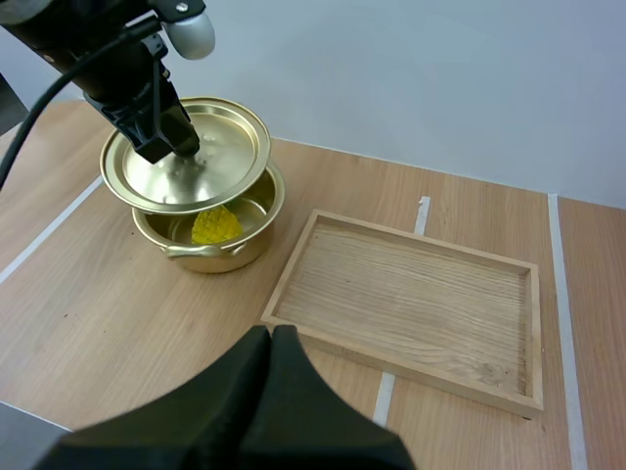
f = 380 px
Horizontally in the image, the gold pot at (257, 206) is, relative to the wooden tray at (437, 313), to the left.
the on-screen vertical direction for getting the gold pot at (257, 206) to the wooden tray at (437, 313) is down
